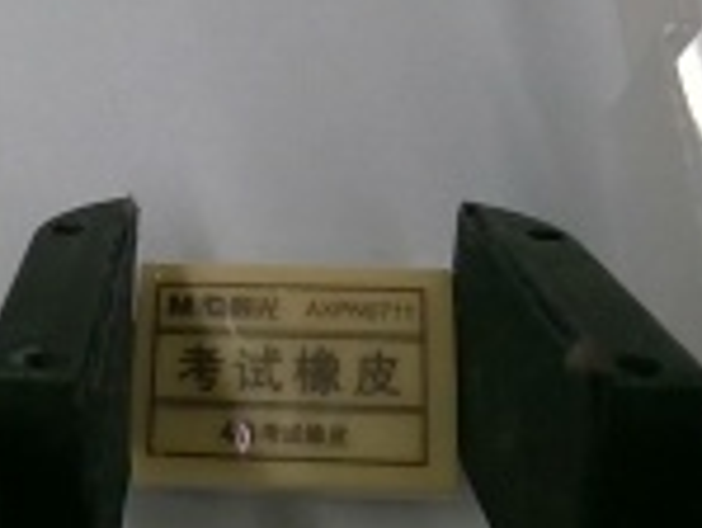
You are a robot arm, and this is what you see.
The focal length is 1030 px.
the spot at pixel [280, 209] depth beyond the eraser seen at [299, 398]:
34 mm.
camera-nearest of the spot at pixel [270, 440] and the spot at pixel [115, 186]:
The spot at pixel [270, 440].
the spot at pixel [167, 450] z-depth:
88 mm.
